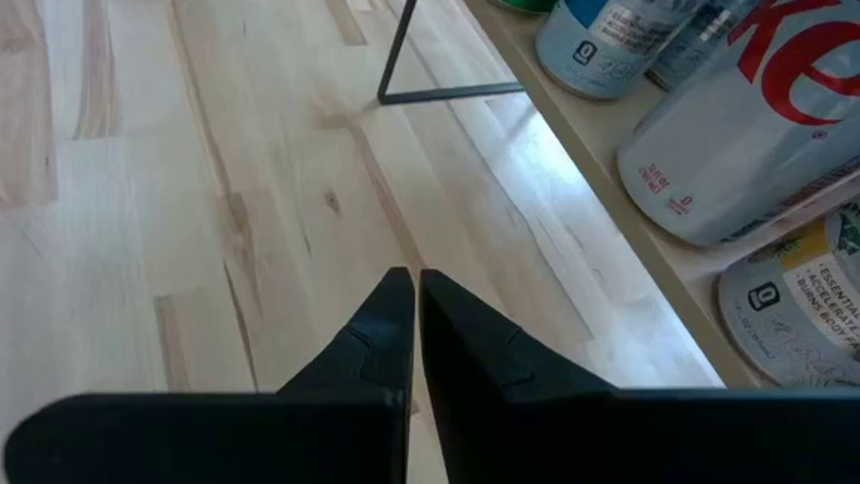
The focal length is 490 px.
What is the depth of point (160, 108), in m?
0.36
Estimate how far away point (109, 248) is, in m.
0.30
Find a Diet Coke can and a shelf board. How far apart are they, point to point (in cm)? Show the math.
Diet Coke can: pixel (745, 145), depth ≈ 16.6 cm
Shelf board: pixel (593, 126), depth ≈ 23.9 cm
Difference in the image plane ≈ 2.8 cm
Depth difference = 23.9 - 16.6 = 7.3 cm
Straight-line distance = √(difference in the image plane² + depth difference²) = √(2.8² + 7.3²) = 7.8 cm
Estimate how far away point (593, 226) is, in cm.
40.7
